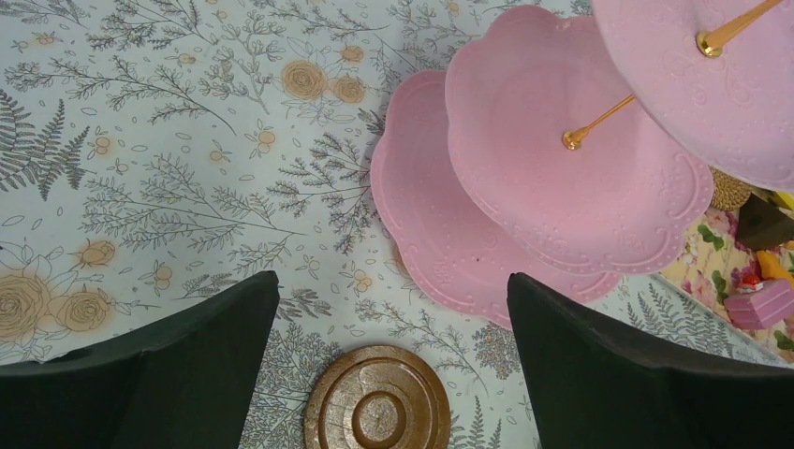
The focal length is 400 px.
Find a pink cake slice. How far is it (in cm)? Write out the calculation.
Pixel: (757, 309)
Opposite edges: (756, 292), (771, 325)
Size in the image = sqrt((771 - 756)^2 + (325 - 292)^2) = 36 px
True size: about 3.5 cm
Depth = focal length * true size / size in the image = 400 * 3.5 / 36 = 38.9 cm
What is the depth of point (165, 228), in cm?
29.4
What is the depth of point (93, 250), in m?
0.28
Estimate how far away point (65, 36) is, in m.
0.31
